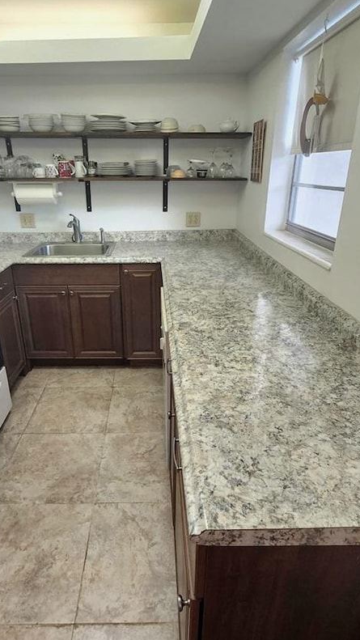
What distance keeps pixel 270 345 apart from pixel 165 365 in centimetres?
62

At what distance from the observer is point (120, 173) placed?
8.58ft

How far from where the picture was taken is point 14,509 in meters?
1.61

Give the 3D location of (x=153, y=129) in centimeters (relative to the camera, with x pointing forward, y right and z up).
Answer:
(253, -20, 137)

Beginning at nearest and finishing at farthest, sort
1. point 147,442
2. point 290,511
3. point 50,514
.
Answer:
point 290,511 < point 50,514 < point 147,442

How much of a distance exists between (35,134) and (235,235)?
169 cm

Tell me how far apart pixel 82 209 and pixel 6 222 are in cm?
65

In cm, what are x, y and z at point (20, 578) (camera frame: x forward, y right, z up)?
(134, -62, -100)

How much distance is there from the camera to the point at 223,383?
3.43 feet

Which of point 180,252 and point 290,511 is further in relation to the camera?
point 180,252

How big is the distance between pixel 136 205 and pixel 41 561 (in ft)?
7.99

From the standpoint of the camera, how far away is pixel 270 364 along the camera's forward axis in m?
1.16

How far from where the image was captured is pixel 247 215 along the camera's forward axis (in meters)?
2.72

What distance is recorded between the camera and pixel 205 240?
2.98 m

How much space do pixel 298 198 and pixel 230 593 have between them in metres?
1.97

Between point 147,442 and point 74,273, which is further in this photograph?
point 74,273

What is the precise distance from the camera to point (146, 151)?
9.13ft

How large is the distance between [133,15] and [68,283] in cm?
177

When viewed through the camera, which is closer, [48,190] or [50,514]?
[50,514]

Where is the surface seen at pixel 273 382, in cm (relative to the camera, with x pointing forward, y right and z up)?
(106, 26, -18)

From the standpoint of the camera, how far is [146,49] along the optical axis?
218 centimetres

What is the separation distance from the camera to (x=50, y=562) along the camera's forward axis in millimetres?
1406

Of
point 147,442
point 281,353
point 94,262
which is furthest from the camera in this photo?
point 94,262
